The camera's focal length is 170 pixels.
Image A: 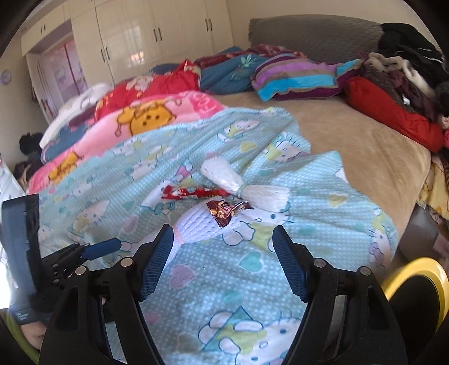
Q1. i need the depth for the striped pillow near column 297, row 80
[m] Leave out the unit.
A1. 0.510

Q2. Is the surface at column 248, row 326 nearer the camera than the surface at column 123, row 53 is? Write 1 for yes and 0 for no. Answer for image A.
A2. 1

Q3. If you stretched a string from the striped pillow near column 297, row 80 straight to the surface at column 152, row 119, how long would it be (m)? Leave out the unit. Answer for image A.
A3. 0.532

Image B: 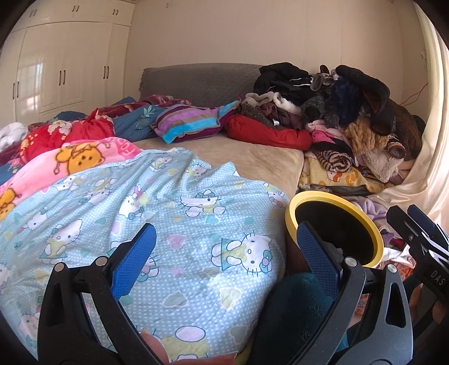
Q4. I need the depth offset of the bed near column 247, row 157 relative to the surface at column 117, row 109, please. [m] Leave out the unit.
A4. -0.404

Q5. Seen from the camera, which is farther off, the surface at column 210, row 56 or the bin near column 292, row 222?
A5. surface at column 210, row 56

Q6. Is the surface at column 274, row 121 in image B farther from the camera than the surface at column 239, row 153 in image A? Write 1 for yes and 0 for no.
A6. 1

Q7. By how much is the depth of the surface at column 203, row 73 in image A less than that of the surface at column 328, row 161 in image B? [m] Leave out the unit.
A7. 0.170

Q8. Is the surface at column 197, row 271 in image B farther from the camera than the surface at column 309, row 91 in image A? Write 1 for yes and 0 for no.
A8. 0

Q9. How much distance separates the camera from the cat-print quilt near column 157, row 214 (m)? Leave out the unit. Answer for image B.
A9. 0.344

